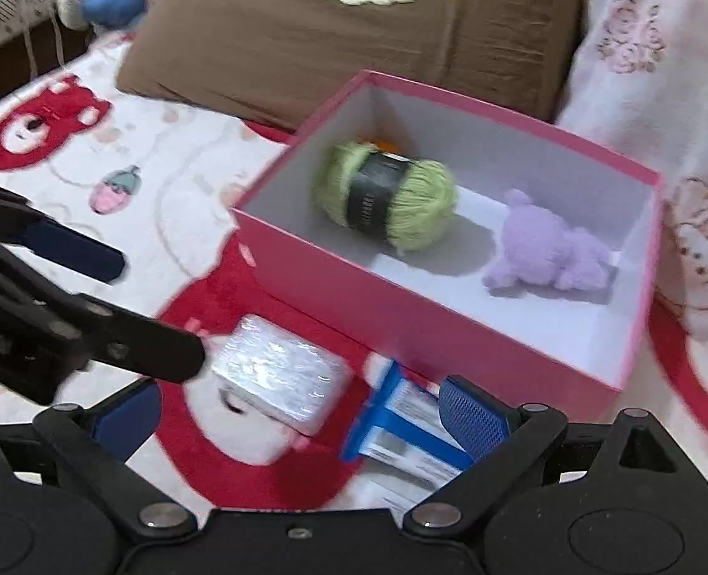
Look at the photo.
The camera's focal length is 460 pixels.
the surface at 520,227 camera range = 0.369m
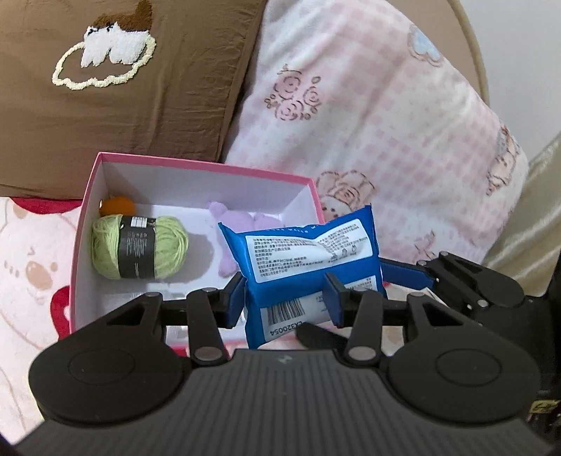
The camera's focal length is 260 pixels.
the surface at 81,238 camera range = 0.203m
